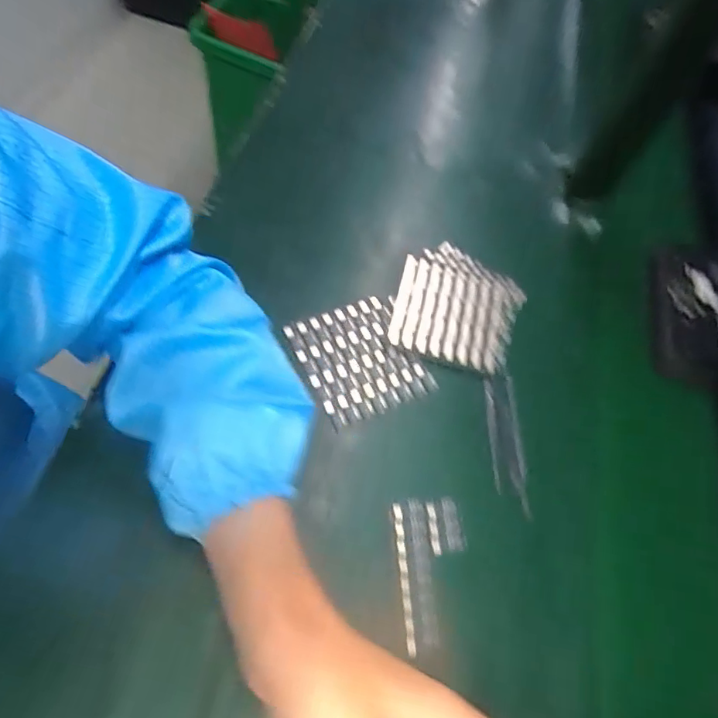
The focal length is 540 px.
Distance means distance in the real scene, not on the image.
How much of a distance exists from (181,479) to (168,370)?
71 mm

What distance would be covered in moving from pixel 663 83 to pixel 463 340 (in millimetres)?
667

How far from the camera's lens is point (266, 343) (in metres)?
0.326

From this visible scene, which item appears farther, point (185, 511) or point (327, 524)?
point (327, 524)

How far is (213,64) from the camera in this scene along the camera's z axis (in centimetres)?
89.8

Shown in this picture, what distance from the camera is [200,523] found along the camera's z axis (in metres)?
0.282

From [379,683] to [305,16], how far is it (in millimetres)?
1235

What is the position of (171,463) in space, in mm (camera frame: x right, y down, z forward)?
(-97, 54, 279)

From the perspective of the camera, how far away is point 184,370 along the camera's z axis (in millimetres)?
316

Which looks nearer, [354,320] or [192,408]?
[192,408]

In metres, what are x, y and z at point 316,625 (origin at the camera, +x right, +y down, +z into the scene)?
(-0.019, 0.117, 0.239)

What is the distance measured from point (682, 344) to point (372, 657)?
425mm

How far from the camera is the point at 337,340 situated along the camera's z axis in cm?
45.9

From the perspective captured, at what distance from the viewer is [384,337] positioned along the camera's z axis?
46.7 cm

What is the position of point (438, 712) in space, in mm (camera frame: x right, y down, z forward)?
(34, 151, 231)

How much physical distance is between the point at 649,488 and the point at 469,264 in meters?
0.252

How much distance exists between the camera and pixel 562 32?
2.696ft

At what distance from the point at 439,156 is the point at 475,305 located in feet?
0.790

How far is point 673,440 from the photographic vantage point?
18.80 inches

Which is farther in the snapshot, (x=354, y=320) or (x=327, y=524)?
(x=354, y=320)

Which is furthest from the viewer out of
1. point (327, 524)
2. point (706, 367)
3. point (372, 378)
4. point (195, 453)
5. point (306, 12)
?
point (306, 12)

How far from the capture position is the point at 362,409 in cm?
42.9

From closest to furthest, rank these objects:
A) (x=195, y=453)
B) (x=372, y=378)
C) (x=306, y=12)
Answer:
1. (x=195, y=453)
2. (x=372, y=378)
3. (x=306, y=12)
